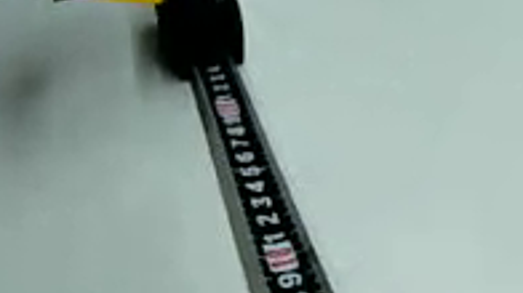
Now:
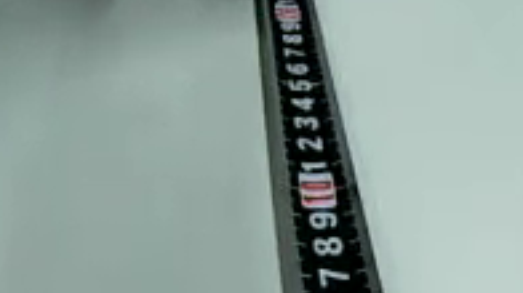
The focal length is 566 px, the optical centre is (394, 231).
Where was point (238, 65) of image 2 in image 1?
[188, 155]
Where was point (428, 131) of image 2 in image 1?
[363, 187]
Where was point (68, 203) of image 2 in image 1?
out of view
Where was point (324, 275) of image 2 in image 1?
out of view
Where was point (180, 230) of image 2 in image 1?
out of view
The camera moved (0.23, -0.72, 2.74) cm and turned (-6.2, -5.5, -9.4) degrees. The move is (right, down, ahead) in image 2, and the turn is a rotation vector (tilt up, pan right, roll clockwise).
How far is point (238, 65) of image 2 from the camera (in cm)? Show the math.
Same point in image 1: (188, 155)
Lens distortion: too large to triangulate
Depth ≈ 21.5 cm
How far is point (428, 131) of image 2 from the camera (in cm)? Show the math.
Same point in image 1: (363, 187)
Lens distortion: small
With the camera's turn undone = (363, 187) rotated by (6.2, 5.5, 9.4) degrees = (430, 125)
Disparity in y = 125 - 131 = -6 px, too small to triangulate
Depth ≈ 18.9 cm
